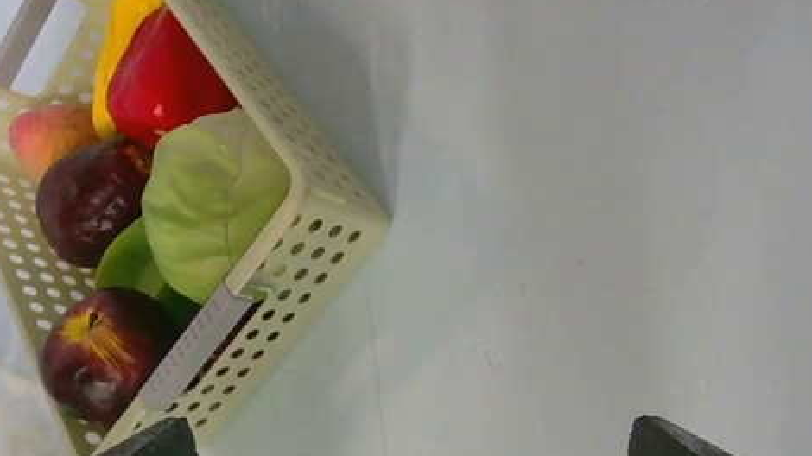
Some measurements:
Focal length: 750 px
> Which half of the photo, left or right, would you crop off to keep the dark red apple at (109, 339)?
Right
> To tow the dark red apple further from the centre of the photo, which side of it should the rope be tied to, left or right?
Left
